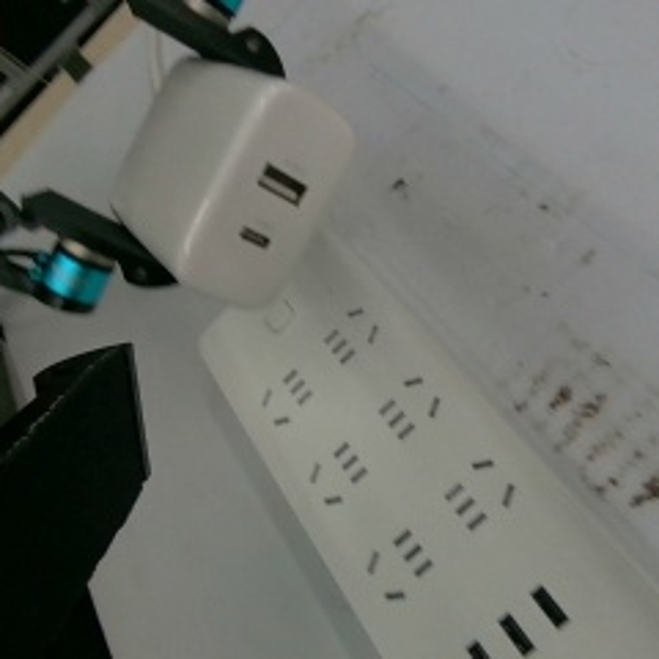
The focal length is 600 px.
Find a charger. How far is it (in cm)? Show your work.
Pixel: (232, 179)
Endpoints: (176, 277), (280, 78)
Apparent size = √((280 - 176)² + (277 - 78)²) = 225 px
Real size ≈ 4.6 cm
Depth = focal length · real size / apparent size = 600 · 4.6 / 225 = 12.3 cm
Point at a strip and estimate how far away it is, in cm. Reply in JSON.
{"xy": [424, 506], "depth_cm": 21.5}
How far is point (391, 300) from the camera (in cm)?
25.0
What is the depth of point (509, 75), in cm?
29.7
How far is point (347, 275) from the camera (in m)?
0.26
